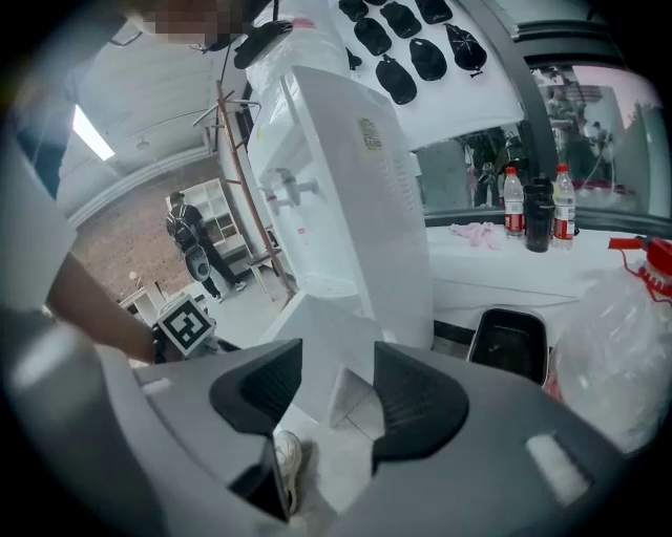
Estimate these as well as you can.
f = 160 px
Q: Is the camera more than 0.3 metres away from the spot at pixel (309,267)? (yes/no)
A: Yes.
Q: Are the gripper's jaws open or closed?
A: Open
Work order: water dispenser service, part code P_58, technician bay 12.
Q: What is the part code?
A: The part code is P_58.
Q: Give me the range from the camera to the spot at pixel (361,312). (in metres)
A: Approximately 0.296 metres.
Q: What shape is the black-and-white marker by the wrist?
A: Square
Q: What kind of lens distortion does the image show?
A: Strong fisheye distortion
Q: What is the range offset of the spot at pixel (423,272) behind the spot at pixel (351,279), in metres?
A: Approximately 0.083 metres.
Q: Estimate the camera's range to the spot seen at (314,345). (in metres)
A: Approximately 0.554 metres.
